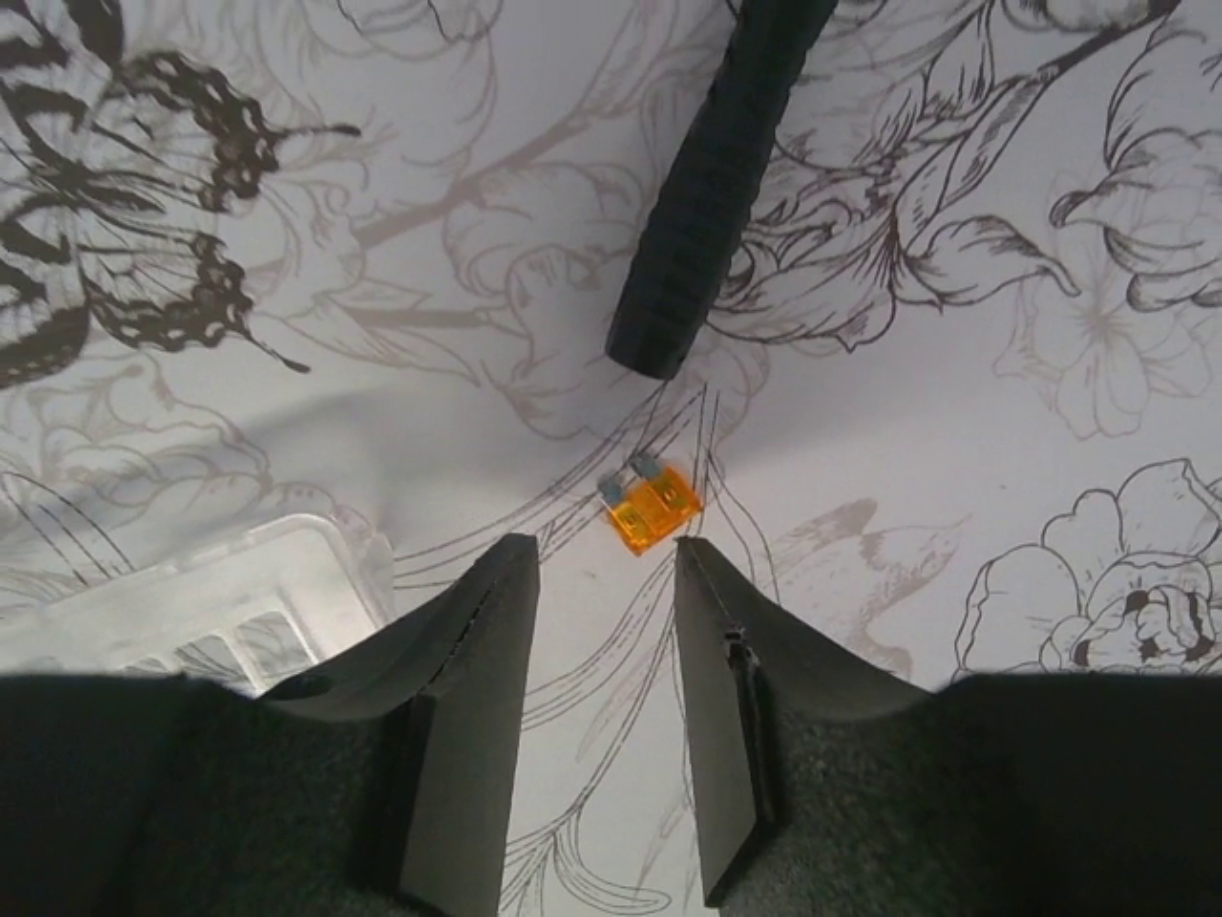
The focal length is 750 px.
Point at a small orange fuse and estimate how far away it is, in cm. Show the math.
Location: (652, 507)
Opposite edges: (613, 523), (681, 474)
Span in pixels = sqrt((681 - 613)**2 + (523 - 474)**2) = 84 px
True span ~ 1.8 cm
Depth = focal length * true span / span in pixels = 750 * 1.8 / 84 = 16.1 cm
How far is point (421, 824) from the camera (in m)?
0.063
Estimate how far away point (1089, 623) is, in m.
0.194
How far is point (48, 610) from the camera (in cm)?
15.4
